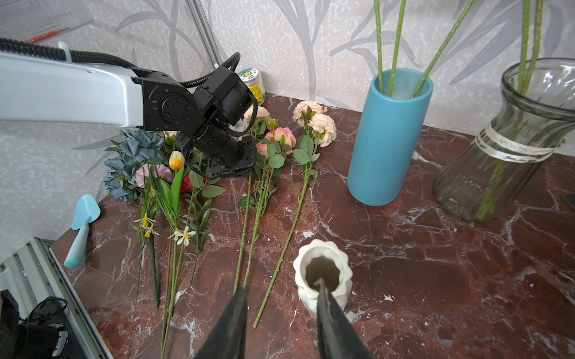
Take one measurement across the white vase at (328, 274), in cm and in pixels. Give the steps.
Real size ≈ 5.0 cm
Endpoints: (296, 284), (350, 268)
Size in pixels = sqrt((350 - 296)^2 + (284 - 268)^2) = 56 px
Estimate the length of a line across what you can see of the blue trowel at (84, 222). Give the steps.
Real size ≈ 18.7 cm
Endpoints: (74, 267), (91, 195)
Size in pixels = sqrt((91 - 74)^2 + (267 - 195)^2) = 74 px
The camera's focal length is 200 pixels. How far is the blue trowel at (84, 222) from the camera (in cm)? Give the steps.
Depth = focal length * real size / size in pixels = 200 * 18.7 / 74 = 50.5 cm
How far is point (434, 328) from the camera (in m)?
0.283
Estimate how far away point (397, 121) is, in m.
0.257
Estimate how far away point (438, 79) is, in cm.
44.5
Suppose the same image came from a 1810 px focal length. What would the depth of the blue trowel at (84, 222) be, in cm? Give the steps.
Depth = focal length * real size / size in pixels = 1810 * 18.7 / 74 = 457.4 cm
